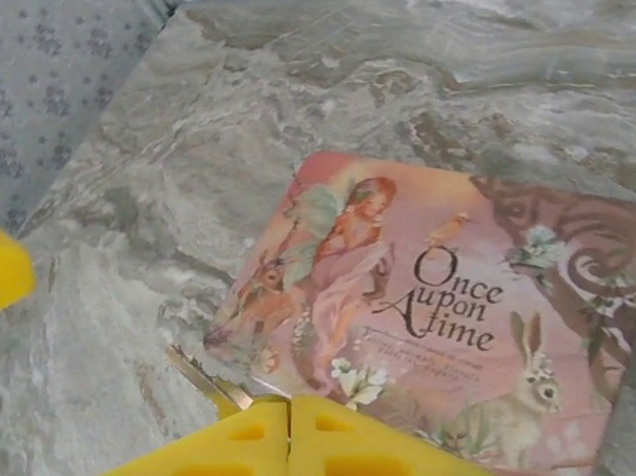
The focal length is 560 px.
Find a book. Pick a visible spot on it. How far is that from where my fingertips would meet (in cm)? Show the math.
Where the fingertips would meet: pixel (288, 427), depth: about 9.4 cm
Book: pixel (465, 308), depth: about 31.8 cm
Ahead = object depth - fingertip depth = 31.8 - 9.4 = 22.4 cm
Right of the fingertips: about 10.4 cm
Down from the fingertips: about 1.7 cm
Total distance = sqrt(ahead^2 + right^2 + down^2) = sqrt(22.4^2 + 10.4^2 + 1.7^2) = 24.8 cm
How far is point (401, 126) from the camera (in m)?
0.532
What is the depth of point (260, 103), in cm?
64.3
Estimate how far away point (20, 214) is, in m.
0.774
